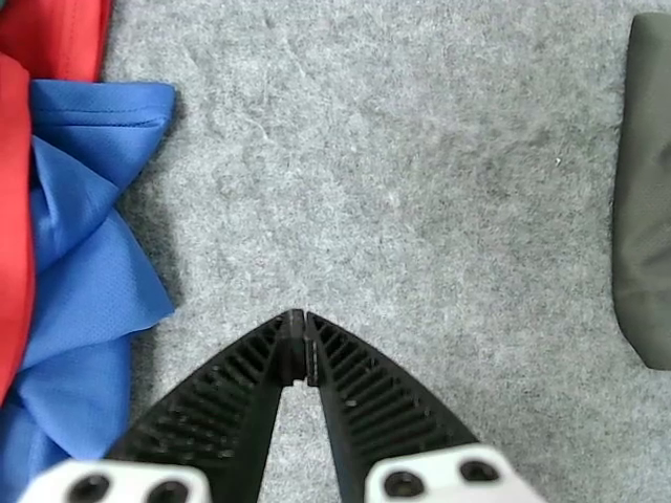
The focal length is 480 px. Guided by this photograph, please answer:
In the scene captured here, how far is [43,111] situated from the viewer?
0.650 feet

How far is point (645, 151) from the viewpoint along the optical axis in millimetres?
215

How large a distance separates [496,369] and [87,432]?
0.184 metres

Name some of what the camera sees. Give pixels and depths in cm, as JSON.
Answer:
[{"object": "blue shirt", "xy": [84, 262], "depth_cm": 19.2}]

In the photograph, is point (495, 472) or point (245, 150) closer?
point (495, 472)

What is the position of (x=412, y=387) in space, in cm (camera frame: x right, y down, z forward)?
(1.8, 2.9, 9.7)

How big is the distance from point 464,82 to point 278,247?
115mm

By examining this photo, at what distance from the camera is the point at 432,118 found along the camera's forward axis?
22.0cm

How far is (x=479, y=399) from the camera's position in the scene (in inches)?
8.91

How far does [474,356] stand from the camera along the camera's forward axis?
22.5 cm

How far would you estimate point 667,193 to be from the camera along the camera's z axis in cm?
21.7

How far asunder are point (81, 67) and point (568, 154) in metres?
0.223

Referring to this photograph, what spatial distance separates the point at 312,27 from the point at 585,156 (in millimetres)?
138

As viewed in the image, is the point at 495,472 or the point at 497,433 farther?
the point at 497,433

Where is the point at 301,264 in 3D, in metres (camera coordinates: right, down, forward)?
(-0.010, 0.009, 0.225)

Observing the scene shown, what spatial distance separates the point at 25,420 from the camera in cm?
19.7

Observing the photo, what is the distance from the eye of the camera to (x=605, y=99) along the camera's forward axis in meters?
0.219
